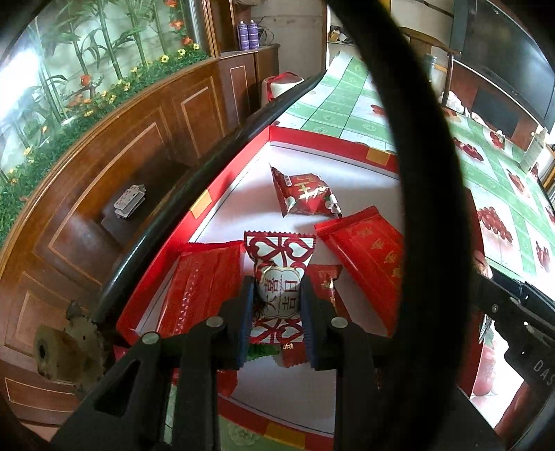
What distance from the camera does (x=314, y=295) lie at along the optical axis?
0.317 feet

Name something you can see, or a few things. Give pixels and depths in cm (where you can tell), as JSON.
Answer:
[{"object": "shallow red box", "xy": [330, 142], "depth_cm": 22.1}, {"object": "red-and-white candy packet", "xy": [279, 278], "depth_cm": 10.9}, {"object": "flower mural", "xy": [102, 112]}]

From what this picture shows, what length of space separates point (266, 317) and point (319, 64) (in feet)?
5.226

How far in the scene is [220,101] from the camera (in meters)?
1.101

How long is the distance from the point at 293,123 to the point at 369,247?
23.3 cm

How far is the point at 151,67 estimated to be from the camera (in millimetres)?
627

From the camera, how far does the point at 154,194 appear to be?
0.648 meters

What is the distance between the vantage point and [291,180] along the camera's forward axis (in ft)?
0.545

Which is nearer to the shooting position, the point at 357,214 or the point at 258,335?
the point at 258,335

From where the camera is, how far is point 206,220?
18.6cm

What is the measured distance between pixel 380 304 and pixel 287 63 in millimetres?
1712

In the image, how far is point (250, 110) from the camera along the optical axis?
1286 mm

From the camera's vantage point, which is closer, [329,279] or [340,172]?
[329,279]

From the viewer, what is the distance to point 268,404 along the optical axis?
105 mm

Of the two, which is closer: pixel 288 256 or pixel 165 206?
pixel 288 256

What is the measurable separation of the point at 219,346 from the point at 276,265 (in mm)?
53

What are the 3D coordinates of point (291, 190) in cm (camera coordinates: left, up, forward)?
(-1.2, 2.9, 16.1)

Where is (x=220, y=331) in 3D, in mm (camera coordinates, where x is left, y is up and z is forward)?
(21, -39, 72)
